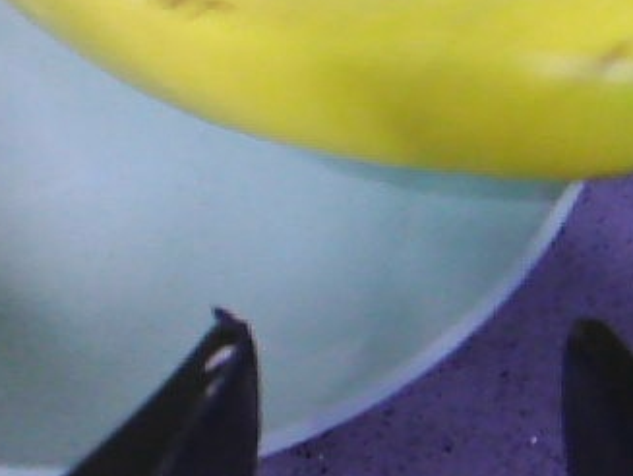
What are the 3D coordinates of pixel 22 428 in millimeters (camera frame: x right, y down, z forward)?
(-47, 30, 167)

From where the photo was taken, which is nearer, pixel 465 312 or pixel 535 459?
pixel 465 312

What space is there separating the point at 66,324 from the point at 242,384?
110 mm

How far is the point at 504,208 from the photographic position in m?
0.187

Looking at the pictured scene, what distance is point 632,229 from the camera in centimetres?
30.0

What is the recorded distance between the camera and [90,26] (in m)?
0.191

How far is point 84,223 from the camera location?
0.226 m

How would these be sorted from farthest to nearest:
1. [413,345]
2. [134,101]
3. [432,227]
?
1. [134,101]
2. [432,227]
3. [413,345]

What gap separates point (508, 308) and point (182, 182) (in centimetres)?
10.9

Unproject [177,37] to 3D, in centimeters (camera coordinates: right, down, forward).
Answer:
(-2.7, -3.9, 18.4)

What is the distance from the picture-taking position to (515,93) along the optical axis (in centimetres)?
16.0

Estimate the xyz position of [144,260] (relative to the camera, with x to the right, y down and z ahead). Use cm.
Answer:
(-3.9, 0.5, 22.4)

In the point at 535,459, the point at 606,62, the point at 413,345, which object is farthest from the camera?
the point at 535,459

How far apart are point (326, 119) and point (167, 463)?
0.340ft

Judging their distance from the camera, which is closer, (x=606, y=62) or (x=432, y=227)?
(x=606, y=62)

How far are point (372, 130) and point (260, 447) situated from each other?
8.1cm

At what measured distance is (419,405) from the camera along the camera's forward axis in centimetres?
27.8

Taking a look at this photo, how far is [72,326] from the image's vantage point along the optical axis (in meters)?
0.205

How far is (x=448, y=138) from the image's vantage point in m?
0.170

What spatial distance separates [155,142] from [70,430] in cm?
8.8

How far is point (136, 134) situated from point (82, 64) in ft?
0.069

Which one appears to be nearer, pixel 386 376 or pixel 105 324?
pixel 386 376

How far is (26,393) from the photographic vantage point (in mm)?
180
